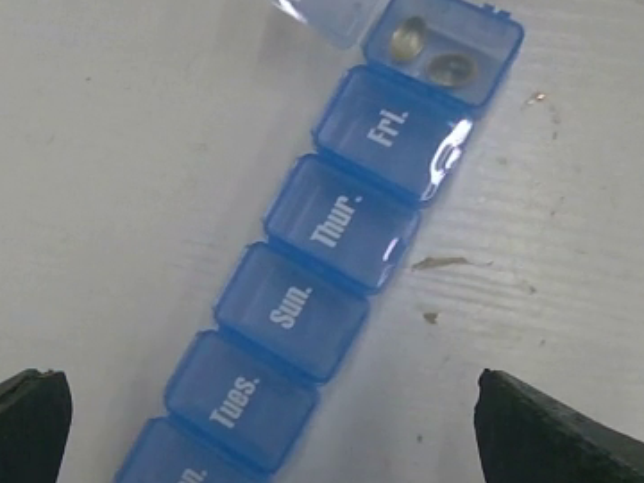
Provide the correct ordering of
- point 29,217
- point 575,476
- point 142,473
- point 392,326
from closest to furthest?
point 575,476 → point 142,473 → point 392,326 → point 29,217

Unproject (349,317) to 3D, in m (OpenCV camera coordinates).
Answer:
(0.007, 0.021, 0.191)

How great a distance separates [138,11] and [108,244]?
0.264ft

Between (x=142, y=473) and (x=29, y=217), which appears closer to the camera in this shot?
(x=142, y=473)

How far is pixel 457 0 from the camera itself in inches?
8.04

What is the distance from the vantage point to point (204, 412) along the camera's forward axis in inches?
7.48

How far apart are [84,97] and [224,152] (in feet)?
0.18

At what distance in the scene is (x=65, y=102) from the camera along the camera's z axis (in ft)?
0.79

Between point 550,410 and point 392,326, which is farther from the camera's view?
point 392,326

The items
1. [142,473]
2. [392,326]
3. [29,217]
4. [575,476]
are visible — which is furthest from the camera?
[29,217]

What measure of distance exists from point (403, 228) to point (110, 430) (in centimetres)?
11.2

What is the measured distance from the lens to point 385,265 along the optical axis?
19.3 cm

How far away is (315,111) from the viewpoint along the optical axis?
0.23m

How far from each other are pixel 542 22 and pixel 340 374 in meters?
0.12

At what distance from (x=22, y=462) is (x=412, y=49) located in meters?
0.15

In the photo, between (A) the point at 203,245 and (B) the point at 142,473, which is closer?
(B) the point at 142,473

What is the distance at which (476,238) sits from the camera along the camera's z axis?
0.21 meters

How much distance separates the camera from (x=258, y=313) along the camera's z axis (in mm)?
194

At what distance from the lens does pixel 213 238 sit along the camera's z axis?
0.22 m

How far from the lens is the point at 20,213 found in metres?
0.23

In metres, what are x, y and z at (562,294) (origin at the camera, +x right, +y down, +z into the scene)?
(0.069, 0.015, 0.206)

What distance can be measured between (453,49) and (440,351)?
85 millimetres

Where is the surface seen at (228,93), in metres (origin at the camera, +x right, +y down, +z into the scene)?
(-0.031, -0.048, 0.232)
